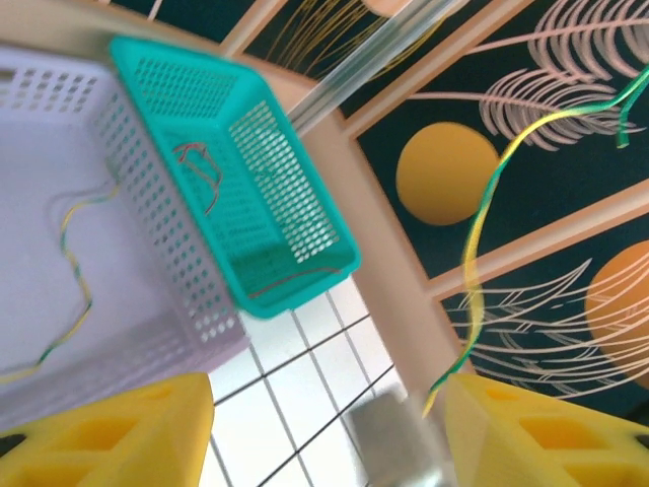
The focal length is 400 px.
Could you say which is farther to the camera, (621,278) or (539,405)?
(621,278)

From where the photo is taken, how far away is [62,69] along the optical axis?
393mm

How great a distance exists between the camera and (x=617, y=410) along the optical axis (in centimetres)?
60.1

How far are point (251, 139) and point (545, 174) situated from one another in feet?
1.518

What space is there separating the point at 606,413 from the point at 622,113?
0.446m

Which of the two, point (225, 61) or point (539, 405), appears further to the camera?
point (225, 61)

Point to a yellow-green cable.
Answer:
(470, 255)

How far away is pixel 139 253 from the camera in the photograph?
448 mm

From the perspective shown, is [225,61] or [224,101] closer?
[225,61]

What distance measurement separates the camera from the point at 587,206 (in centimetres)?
59.1

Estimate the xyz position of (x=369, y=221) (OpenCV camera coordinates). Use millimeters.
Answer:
(93, -47, 791)

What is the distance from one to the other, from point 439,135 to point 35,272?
2.019 feet

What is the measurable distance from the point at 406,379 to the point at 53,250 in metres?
0.612

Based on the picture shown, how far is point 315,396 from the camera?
0.556m

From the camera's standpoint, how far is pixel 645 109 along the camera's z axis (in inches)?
21.29

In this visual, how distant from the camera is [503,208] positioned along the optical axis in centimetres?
65.7

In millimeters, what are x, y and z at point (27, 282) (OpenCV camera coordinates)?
(-264, 33, 355)

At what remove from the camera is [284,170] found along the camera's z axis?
2.063 feet
